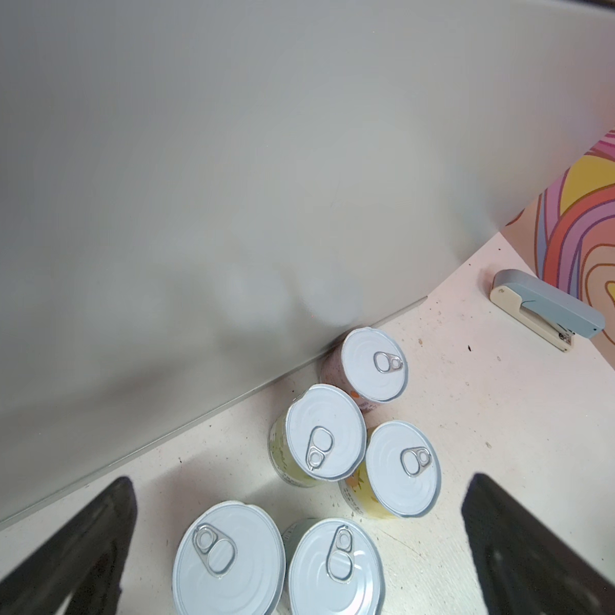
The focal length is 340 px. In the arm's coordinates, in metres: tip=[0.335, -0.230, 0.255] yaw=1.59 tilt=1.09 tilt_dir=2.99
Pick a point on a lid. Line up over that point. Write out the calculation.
Lid: pixel (230, 567)
Going straight down, the gripper lands at: (215, 531)
Gap right in the picture ≈ 0.013 m
Gap up in the picture ≈ -0.018 m
Picture right, in the arm's axes = (cos(yaw), sin(yaw)) = (cos(1.59), sin(1.59)) = (-0.019, 1.000)
Picture up, in the arm's axes = (-sin(yaw), cos(yaw)) = (-1.000, -0.019)
Move = gap right × picture right + gap up × picture up = 0.013 × (-0.019, 1.000) + (-0.018) × (-1.000, -0.019) = (0.018, 0.013) m
Target = tip + move = (0.335, -0.230) + (0.018, 0.013) = (0.353, -0.217) m
Length of the move = √(0.018² + 0.013²) = 0.022 m
Already lined up (within 0.02 m)? 0.022 ≥ 0.02, so no
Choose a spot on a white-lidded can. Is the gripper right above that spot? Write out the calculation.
White-lidded can: pixel (366, 368)
Going straight down, the gripper lands at: (215, 531)
Gap right in the picture ≈ 0.129 m
Gap up in the picture ≈ 0.129 m
Picture right, in the arm's axes = (cos(yaw), sin(yaw)) = (cos(1.59), sin(1.59)) = (-0.019, 1.000)
Picture up, in the arm's axes = (-sin(yaw), cos(yaw)) = (-1.000, -0.019)
Move = gap right × picture right + gap up × picture up = 0.129 × (-0.019, 1.000) + 0.129 × (-1.000, -0.019) = (-0.131, 0.127) m
Target = tip + move = (0.335, -0.230) + (-0.131, 0.127) = (0.204, -0.103) m
Length of the move = √((-0.131)² + 0.127²) = 0.182 m
Lined up (within 0.02 m)? 0.182 ≥ 0.02, so no
